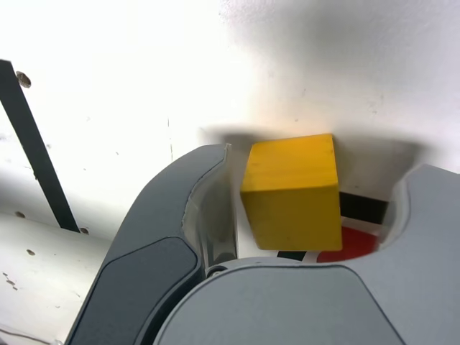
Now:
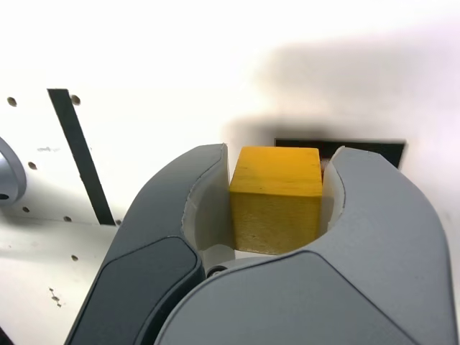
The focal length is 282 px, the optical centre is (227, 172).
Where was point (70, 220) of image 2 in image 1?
[23, 216]
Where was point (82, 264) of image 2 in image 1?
[40, 259]
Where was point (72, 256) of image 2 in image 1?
[28, 251]
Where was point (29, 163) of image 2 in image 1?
out of view
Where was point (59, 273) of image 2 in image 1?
[13, 262]
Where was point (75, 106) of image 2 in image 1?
[24, 87]
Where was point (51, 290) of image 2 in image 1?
[5, 274]
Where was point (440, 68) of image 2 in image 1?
out of view
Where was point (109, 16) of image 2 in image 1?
out of view
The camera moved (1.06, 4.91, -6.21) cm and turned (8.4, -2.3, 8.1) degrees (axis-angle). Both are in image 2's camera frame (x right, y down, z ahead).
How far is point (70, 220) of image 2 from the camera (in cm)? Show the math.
Same point in image 1: (23, 216)
Lens distortion: small
Without the rotation = (23, 216) rotated by (-8.4, 2.3, -8.1) degrees = (43, 286)
Disparity in y = 286 − 220 = 66 px
Pixels from centre = 286 − 172 = 114 px
Depth = (focal length × move down − pixels from centre × move ahead) / disparity = (282 × 4.91 − 114 × (-6.21)) / 66 = (1384.62 − (-707.94)) / 66 = 2092.56 / 66 = 31.7 cm
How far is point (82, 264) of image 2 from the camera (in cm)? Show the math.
Same point in image 1: (40, 259)
Lens distortion: small
Without the rotation = (40, 259) rotated by (-8.4, 2.3, -8.1) degrees = (62, 330)
Disparity in y = 330 − 264 = 66 px
Pixels from centre = 330 − 172 = 158 px
Depth = (focal length × move down − pixels from centre × move ahead) / disparity = (282 × 4.91 − 158 × (-6.21)) / 66 = (1384.62 − (-981.18)) / 66 = 2365.8 / 66 = 35.8 cm
